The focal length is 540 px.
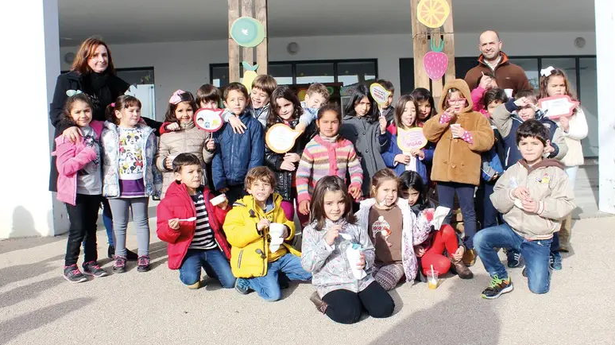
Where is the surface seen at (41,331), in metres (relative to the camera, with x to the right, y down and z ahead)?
(-1.40, 0.84, 2.83)

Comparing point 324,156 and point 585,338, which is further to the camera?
point 324,156

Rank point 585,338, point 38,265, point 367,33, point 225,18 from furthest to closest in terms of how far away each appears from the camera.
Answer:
point 367,33 → point 225,18 → point 38,265 → point 585,338

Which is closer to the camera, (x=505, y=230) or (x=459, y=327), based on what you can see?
(x=459, y=327)

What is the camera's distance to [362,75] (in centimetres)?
1296

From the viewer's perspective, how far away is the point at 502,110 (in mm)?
4024

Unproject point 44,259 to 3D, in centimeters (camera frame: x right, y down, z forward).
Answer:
(-221, 73, 453)

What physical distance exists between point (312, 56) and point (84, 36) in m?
5.14

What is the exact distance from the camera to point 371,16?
1091cm

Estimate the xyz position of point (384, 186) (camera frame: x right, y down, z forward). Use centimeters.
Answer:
(50, 9, 342)

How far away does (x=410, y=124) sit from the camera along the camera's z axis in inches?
164

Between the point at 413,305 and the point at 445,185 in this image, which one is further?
the point at 445,185

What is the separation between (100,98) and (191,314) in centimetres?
193

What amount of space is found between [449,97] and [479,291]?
57.6 inches

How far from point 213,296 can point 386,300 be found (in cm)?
114

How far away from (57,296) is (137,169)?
100 cm

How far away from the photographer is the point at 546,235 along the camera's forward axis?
3285 mm

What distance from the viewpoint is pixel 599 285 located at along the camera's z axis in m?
3.28

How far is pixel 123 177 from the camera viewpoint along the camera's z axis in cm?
389

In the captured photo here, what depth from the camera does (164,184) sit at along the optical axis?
4.10 metres

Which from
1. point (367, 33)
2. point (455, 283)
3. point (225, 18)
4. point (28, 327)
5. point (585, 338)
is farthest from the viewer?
point (367, 33)

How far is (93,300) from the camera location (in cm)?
333

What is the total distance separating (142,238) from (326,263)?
5.19 feet
